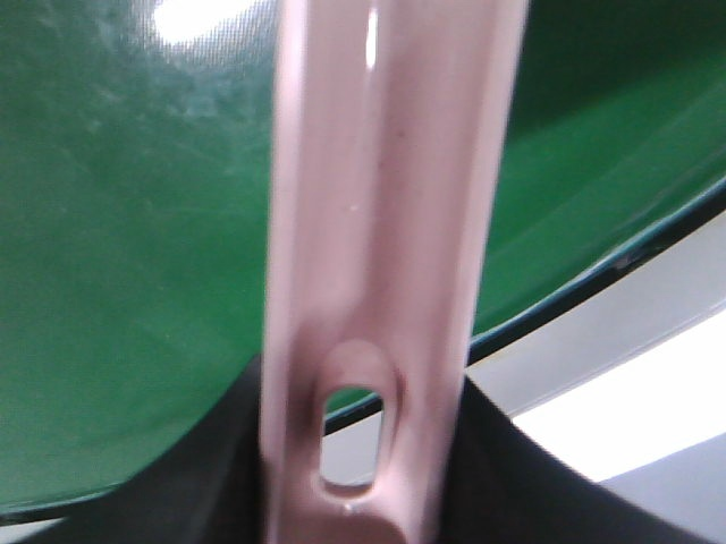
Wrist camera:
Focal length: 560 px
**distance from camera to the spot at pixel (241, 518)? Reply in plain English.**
About 3.2 inches.

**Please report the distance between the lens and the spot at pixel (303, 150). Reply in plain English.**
Around 3.3 inches.

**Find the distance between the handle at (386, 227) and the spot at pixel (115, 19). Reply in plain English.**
I'd say 4.8 inches.

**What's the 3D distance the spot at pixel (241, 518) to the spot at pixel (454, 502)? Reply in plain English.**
Looks like 1.3 inches.

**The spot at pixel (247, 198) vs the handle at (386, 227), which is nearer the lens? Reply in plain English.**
the handle at (386, 227)

